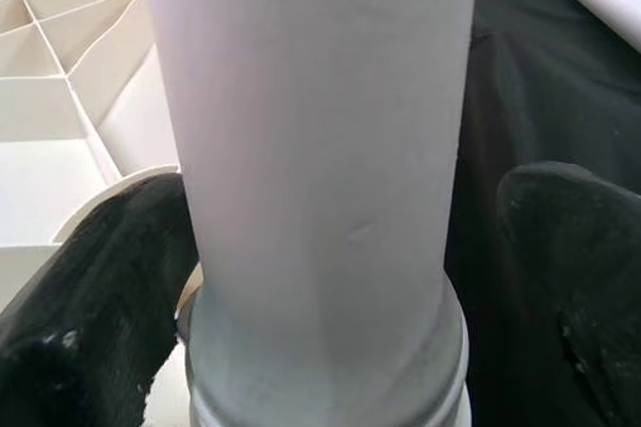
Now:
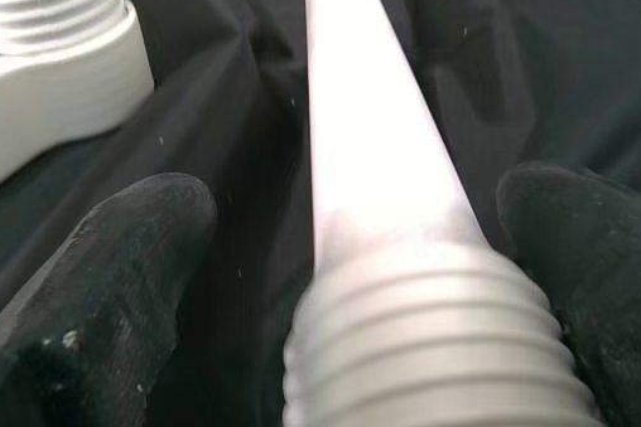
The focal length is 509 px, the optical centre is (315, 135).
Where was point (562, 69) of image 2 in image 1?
out of view
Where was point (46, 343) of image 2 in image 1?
on the gripper
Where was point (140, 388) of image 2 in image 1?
on the gripper
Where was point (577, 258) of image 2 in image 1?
on the gripper
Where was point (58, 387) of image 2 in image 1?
on the gripper
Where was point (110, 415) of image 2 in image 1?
on the gripper
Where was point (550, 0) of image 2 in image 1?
out of view
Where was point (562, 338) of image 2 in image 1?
on the gripper
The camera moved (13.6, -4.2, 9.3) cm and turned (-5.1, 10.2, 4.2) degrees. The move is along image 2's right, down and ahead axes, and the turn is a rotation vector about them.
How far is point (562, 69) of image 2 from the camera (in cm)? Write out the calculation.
Match in image 1: out of view, so can't triangulate
Depth: about 16.0 cm
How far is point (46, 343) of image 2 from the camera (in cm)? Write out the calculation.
Match in image 1: it moves with the camera, so can't triangulate
Depth: about 5.4 cm
